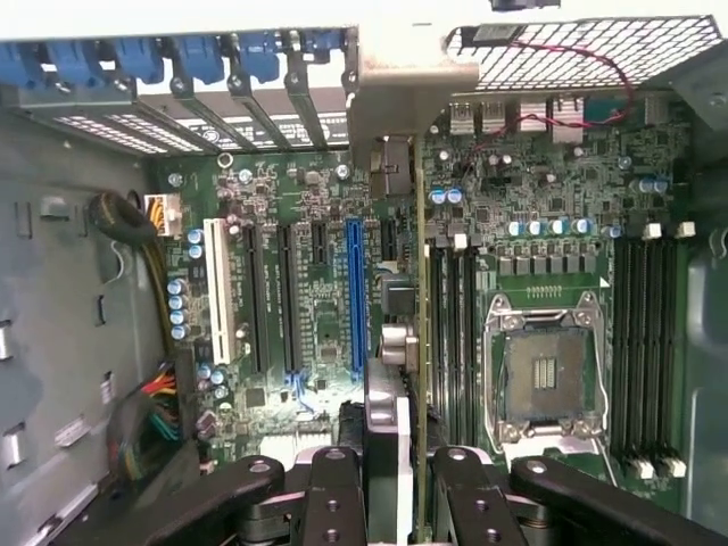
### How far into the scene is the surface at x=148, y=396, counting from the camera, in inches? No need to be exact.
about 9 inches

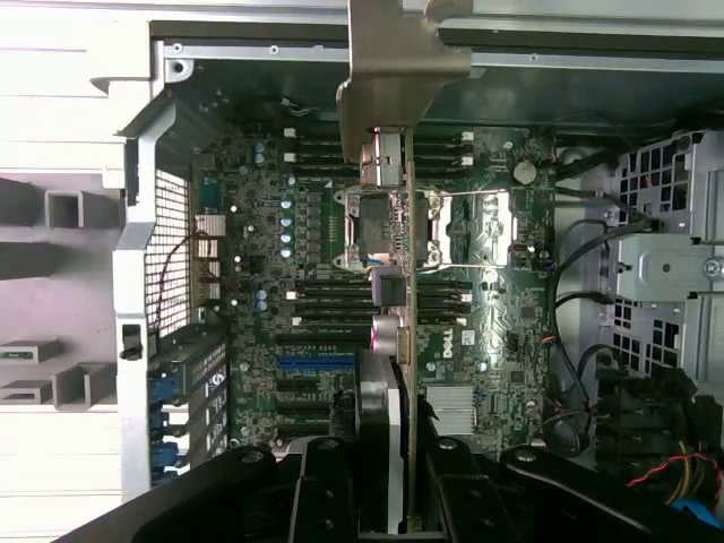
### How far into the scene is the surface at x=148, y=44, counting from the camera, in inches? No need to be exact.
about 9 inches

